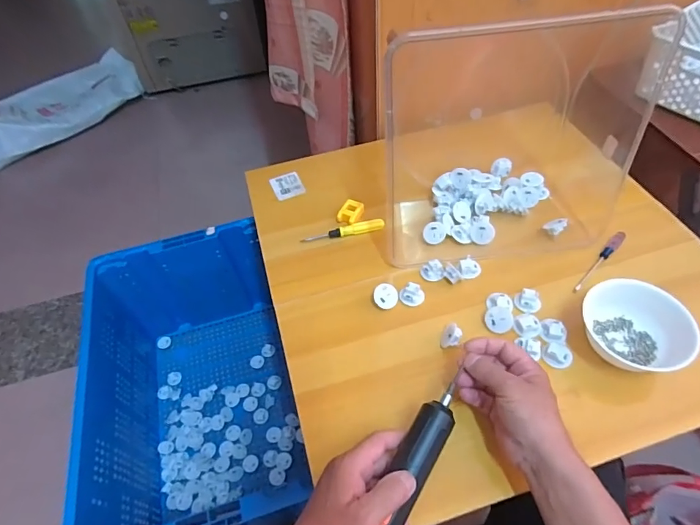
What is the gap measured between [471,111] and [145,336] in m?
0.911

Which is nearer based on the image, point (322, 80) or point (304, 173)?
point (304, 173)

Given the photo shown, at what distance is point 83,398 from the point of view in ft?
2.362

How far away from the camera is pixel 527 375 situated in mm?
422

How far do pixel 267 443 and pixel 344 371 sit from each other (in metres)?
0.523

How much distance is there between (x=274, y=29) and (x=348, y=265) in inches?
21.73

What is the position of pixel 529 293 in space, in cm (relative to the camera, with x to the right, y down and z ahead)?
(22.9, 4.0, 54.8)

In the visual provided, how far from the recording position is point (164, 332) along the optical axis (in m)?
1.113

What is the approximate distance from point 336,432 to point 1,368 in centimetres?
108.8

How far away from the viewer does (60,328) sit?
1.165 meters

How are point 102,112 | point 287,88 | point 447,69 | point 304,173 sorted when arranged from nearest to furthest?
point 447,69 → point 304,173 → point 287,88 → point 102,112

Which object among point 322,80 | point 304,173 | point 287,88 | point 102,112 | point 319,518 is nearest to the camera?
point 319,518

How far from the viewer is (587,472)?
14.37 inches

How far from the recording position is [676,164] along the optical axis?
811mm

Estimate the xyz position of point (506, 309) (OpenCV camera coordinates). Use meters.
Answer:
(0.196, 0.058, 0.538)

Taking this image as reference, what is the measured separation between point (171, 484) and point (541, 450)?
2.608 ft

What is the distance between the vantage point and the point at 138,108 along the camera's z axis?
184.4 centimetres

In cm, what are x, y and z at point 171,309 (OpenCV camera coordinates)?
(-45.7, 12.2, 110.2)

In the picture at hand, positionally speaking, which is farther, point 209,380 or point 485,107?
point 209,380

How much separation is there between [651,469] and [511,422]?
54.2cm

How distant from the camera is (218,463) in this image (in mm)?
906

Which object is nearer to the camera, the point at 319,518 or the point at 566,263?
the point at 319,518

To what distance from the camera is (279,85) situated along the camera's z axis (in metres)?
0.948
